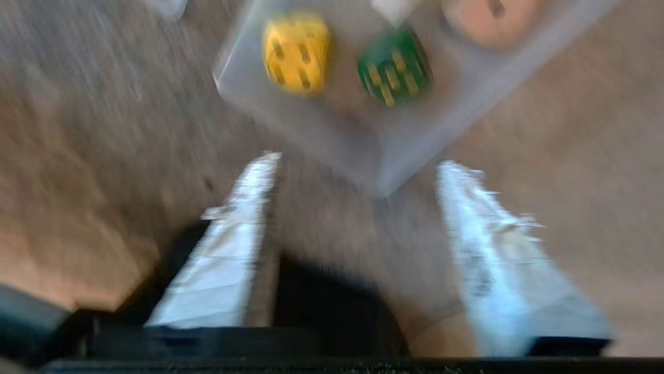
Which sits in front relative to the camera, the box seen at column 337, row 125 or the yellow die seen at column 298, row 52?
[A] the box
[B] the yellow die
B

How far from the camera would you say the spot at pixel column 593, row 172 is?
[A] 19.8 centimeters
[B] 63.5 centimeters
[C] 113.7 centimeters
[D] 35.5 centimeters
D

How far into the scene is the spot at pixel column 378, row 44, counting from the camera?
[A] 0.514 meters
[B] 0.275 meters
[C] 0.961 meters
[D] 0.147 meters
B

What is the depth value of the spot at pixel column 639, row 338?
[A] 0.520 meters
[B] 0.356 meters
A

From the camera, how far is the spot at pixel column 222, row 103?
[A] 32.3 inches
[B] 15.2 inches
B

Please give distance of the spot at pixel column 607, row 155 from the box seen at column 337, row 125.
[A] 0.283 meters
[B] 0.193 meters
A

